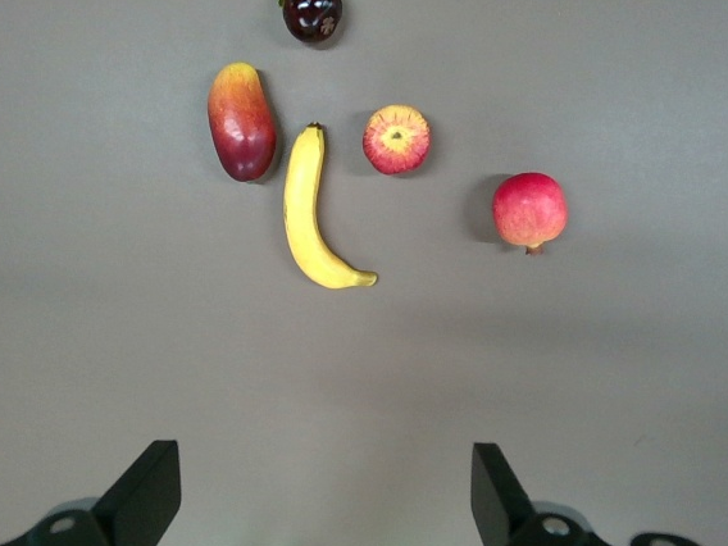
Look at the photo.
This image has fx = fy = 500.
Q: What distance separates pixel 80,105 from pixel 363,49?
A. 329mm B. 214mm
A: A
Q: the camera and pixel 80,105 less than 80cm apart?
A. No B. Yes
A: B
